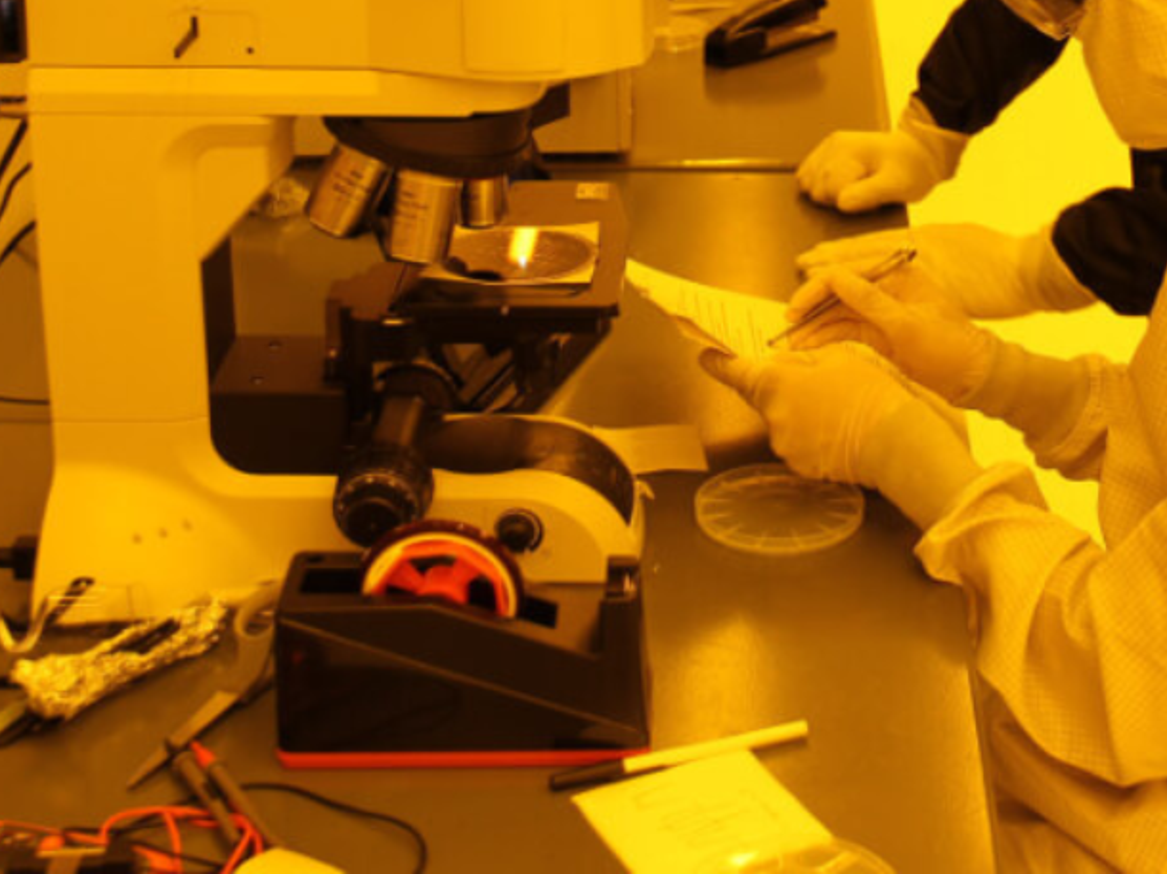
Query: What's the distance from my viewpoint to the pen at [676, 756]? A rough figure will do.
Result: About 6 feet
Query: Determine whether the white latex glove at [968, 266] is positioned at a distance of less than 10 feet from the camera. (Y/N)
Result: Y
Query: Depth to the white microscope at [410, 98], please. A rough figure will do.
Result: About 6 feet
